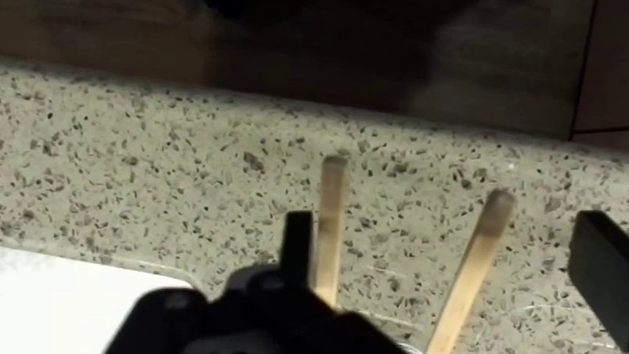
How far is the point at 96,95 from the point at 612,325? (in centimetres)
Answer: Roughly 23.6 centimetres
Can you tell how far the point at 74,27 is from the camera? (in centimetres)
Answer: Roughly 116.8 centimetres
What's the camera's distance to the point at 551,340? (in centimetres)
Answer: Roughly 25.3 centimetres
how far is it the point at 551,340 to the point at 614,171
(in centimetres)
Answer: Roughly 8.1 centimetres
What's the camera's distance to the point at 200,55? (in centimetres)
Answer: Roughly 113.0 centimetres
